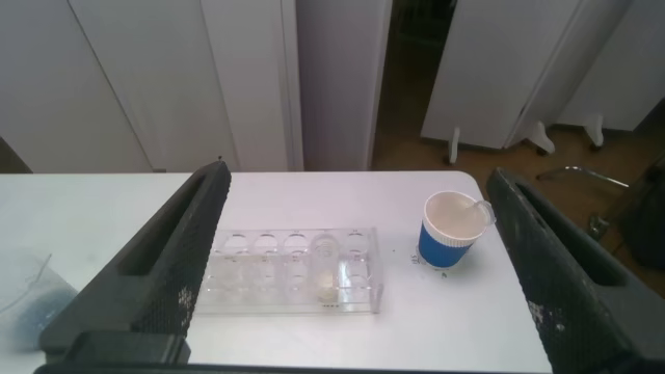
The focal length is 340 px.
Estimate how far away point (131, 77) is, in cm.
119.8
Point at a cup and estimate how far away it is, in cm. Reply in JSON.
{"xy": [458, 218], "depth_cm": 42.2}
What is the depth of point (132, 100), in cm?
126.9
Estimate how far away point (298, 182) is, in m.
0.56
